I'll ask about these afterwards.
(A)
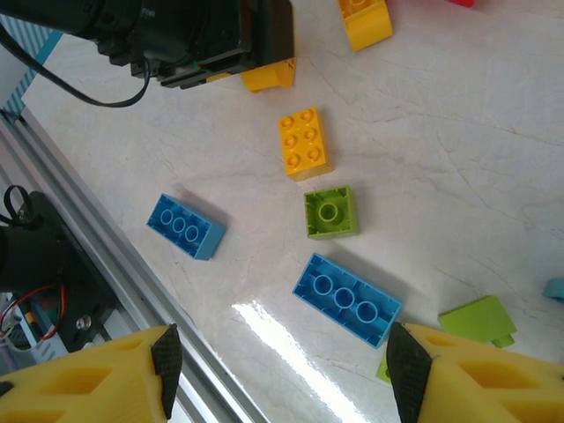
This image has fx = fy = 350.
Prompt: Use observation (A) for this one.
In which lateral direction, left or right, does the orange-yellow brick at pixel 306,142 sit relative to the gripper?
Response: right

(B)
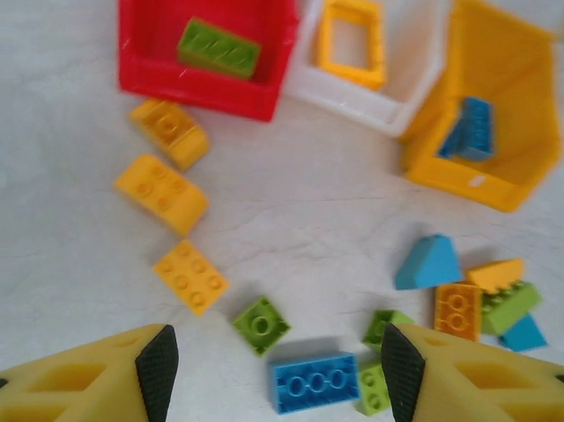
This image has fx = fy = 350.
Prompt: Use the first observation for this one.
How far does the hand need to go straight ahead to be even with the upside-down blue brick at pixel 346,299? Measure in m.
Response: 0.107

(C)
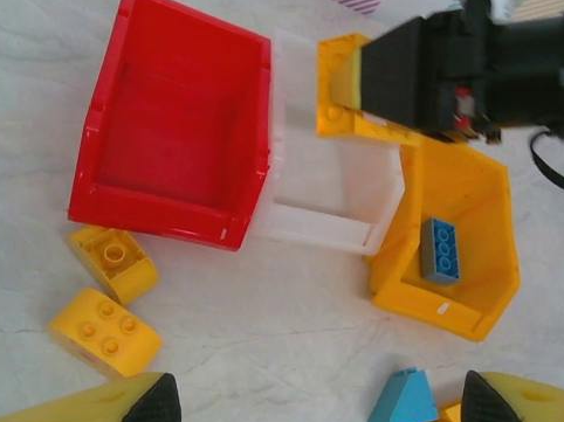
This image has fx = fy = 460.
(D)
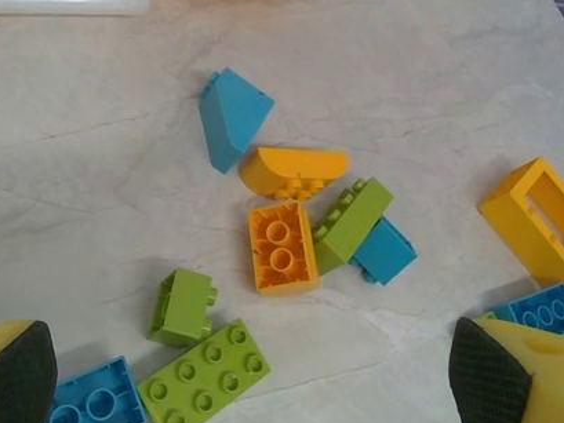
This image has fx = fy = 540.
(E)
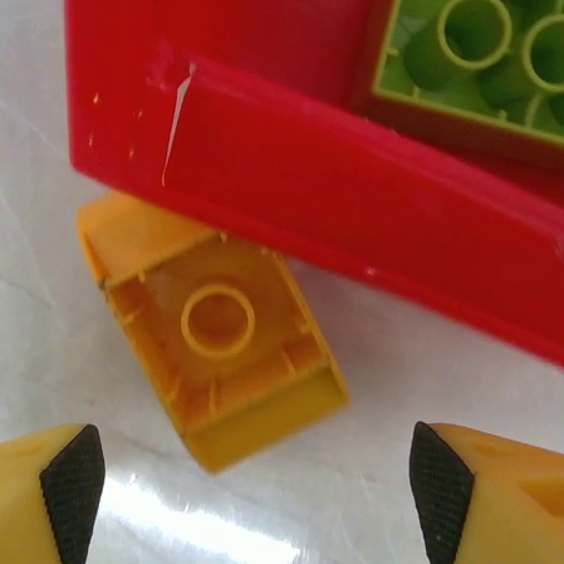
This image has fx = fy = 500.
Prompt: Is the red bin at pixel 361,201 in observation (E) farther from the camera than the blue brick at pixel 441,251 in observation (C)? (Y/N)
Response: N

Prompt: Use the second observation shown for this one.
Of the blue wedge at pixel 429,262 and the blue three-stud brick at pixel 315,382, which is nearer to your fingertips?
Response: blue three-stud brick

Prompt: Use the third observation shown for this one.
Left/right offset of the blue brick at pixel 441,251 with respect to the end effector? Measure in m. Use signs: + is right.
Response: 0.122

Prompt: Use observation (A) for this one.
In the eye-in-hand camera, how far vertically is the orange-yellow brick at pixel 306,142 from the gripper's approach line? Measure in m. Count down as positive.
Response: -0.005

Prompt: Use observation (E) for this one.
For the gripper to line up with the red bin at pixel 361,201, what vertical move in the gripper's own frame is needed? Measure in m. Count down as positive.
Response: -0.050

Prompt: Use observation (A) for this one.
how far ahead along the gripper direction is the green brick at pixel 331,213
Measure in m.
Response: 0.149

